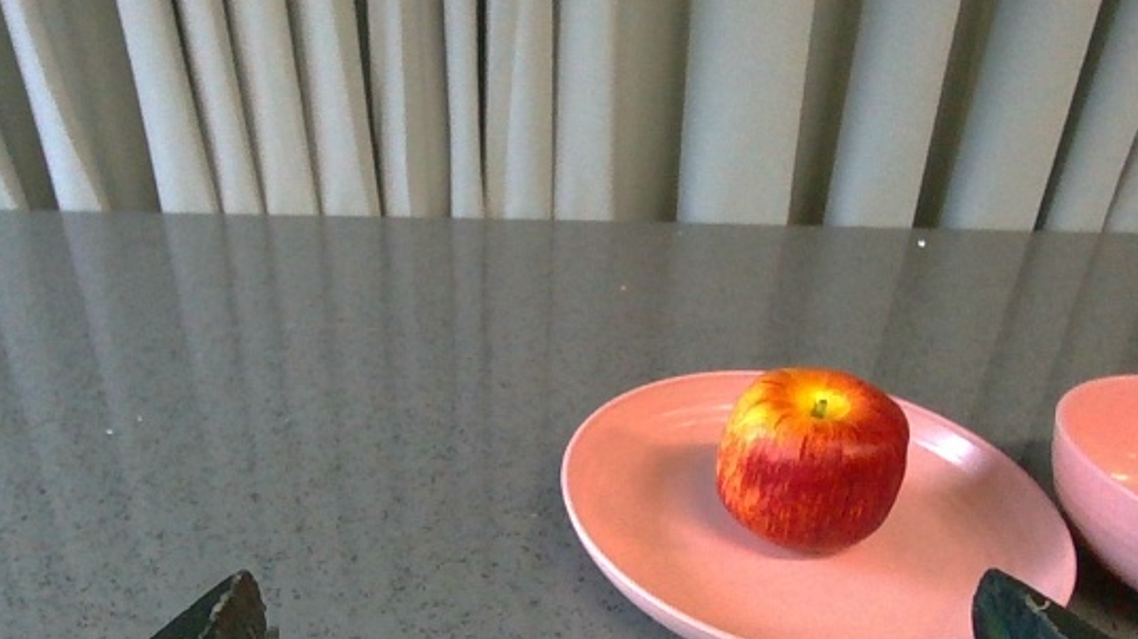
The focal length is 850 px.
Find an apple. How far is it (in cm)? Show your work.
Pixel: (813, 447)
Endpoints: (723, 430), (898, 488)
Size in pixels = √((898 - 723)² + (488 - 430)²) = 184 px
Actual size ≈ 6.6 cm
Depth = focal length · actual size / size in pixels = 850 · 6.6 / 184 = 30.5 cm
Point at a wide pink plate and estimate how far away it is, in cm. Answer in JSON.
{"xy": [874, 614], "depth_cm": 30.9}
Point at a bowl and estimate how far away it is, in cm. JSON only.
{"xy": [1128, 447], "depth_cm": 36.5}
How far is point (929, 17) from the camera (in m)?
0.631
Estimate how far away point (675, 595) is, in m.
0.312
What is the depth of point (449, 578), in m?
0.330
